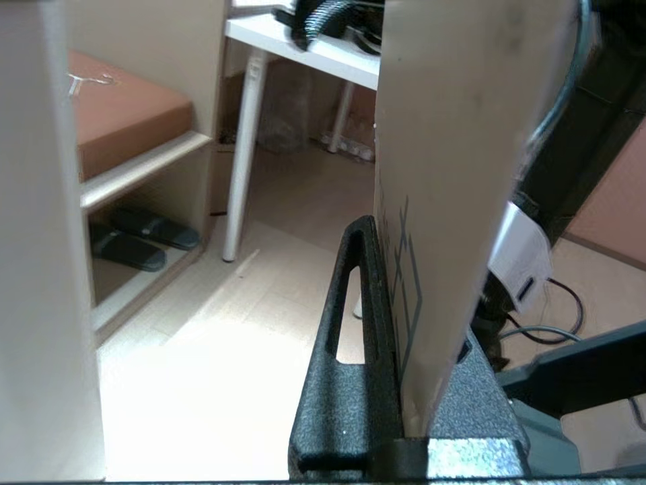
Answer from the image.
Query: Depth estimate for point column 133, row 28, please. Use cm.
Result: Maybe 109.5cm.
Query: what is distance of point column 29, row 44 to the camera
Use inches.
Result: 14.9in from the camera.
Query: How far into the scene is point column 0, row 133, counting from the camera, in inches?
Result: Approximately 15.3in.
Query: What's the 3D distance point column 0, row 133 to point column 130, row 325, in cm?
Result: roughly 87.1cm
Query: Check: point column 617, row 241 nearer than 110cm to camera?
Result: No
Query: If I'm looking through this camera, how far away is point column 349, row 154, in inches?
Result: Point column 349, row 154 sits about 92.2in away.
